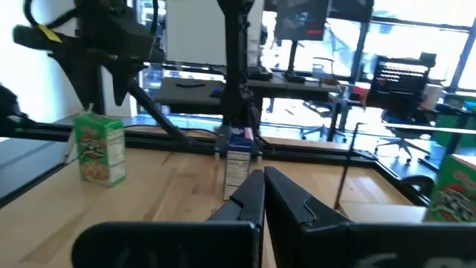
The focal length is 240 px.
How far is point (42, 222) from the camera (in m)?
0.344
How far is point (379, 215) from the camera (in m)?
0.365
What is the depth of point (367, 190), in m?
0.523
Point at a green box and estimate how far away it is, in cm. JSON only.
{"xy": [98, 129], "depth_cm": 40.9}
